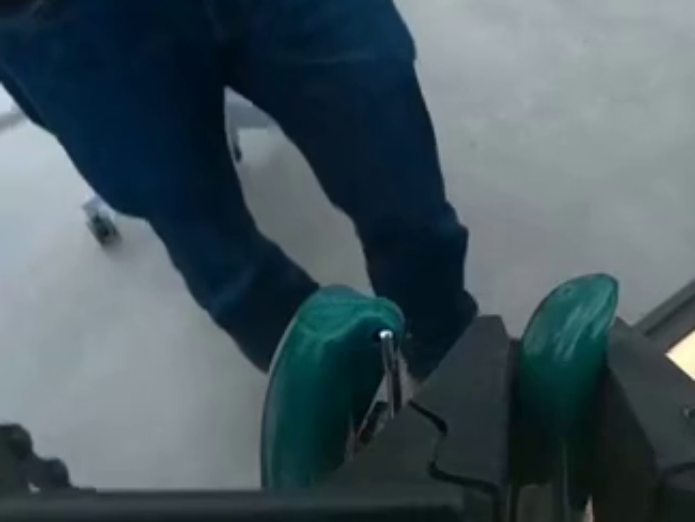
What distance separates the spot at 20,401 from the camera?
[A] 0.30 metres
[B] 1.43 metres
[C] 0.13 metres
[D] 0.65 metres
B
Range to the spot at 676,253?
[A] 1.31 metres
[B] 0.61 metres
A
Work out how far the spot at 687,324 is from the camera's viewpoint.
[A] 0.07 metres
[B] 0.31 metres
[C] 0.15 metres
B
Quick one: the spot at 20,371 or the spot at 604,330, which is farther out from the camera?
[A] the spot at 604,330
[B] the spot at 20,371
B
